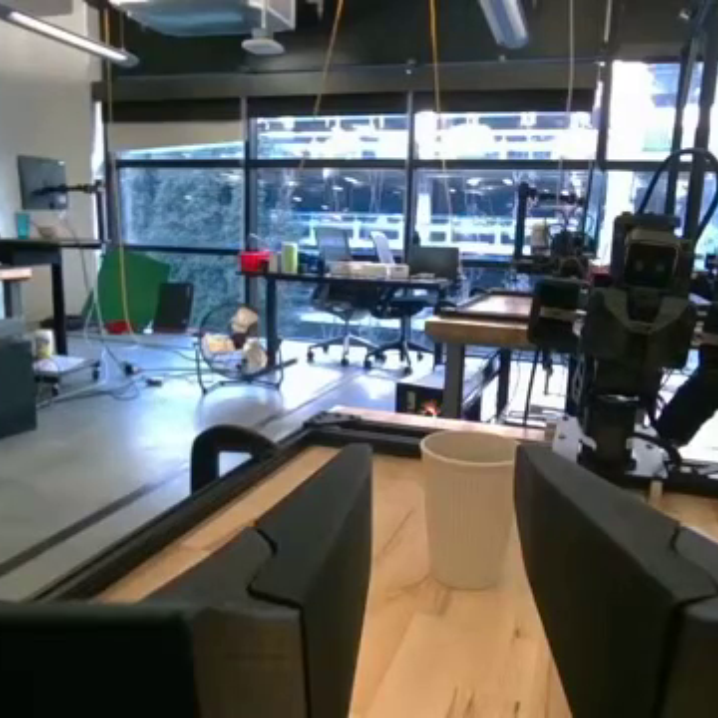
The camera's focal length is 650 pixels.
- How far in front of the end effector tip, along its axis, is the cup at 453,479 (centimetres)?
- 33.8 centimetres
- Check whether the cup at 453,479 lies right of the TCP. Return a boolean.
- true
